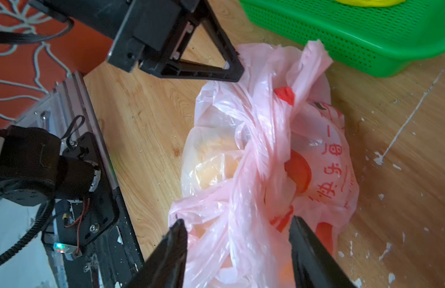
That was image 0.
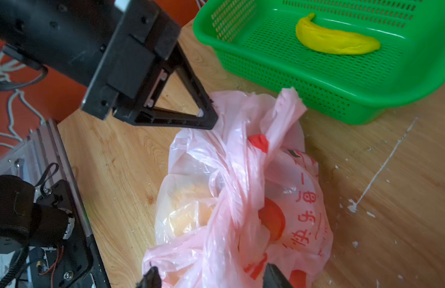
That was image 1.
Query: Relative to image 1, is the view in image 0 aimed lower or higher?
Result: lower
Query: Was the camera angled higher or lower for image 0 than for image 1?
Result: lower
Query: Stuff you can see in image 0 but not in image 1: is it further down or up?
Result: down
